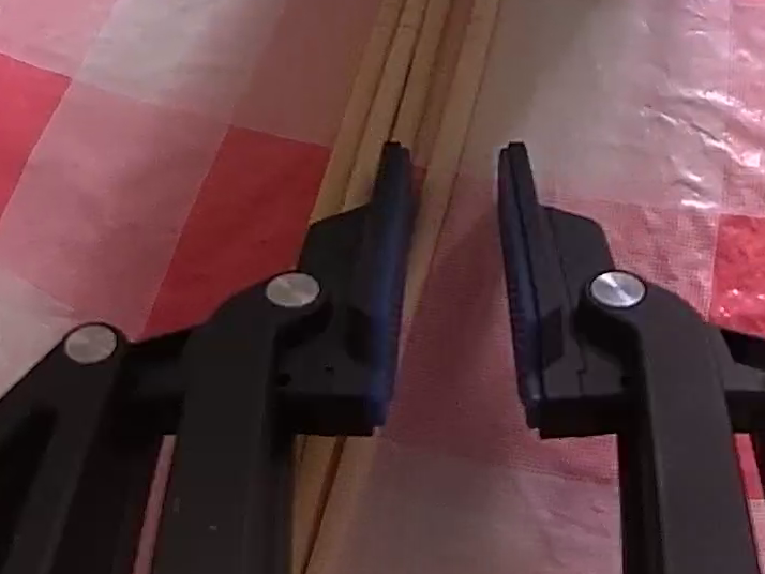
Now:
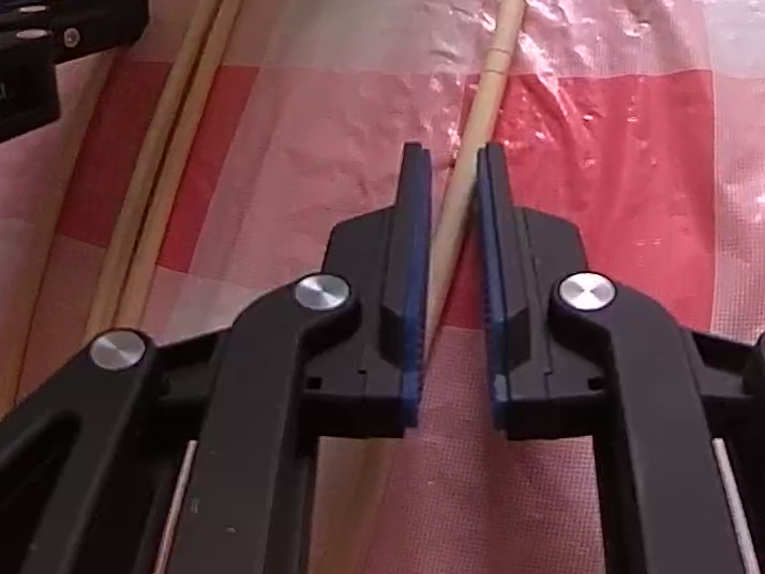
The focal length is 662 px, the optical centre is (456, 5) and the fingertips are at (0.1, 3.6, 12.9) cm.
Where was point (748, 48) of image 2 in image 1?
out of view
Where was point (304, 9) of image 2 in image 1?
[507, 99]
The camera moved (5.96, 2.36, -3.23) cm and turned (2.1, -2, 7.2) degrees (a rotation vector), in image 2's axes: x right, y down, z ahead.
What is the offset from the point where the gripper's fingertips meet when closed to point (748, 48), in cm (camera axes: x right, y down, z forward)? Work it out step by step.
In image 1: out of view, so can't triangulate
Depth by eye: about 13.5 cm
Right of the camera: about 6.4 cm
Down from the camera: about 1.0 cm
Offset = (right, down, depth) - fingertips = (6.4, 1.0, 13.5) - (0.1, 3.6, 12.9) = (6.3, -2.6, 0.6) cm
Is that point where the fingertips would close? no
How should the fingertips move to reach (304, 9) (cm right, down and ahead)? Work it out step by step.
In image 1: (507, 99)
Lens distortion: small
With the camera's turn undone = (507, 99) rotated by (-2.1, 2, -7.2) degrees = (544, 116)
Shift in x = 544 - 304 = 240 px
Pixels from centre = 544 - 456 = 88 px
Depth = (focal length * move right - pixels from centre * move ahead) / shift = (662 * 5.96 - 88 * (-3.23)) / 240 = (3945.52 - (-284.24)) / 240 = 4229.76 / 240 = 17.6 cm
Right of the camera = (x - centre x) * depth / focal length = (304 - 456) * 17.6 / 662 = -4.0 cm
Down from the camera = (y - centre y) * depth / focal length = (9 - 5) * 17.6 / 662 = 0.1 cm
Offset = (right, down, depth) - fingertips = (-4.0, 0.1, 17.6) - (0.1, 3.6, 12.9) = (-4.1, -3.5, 4.7) cm
Is that point where the fingertips would close? no
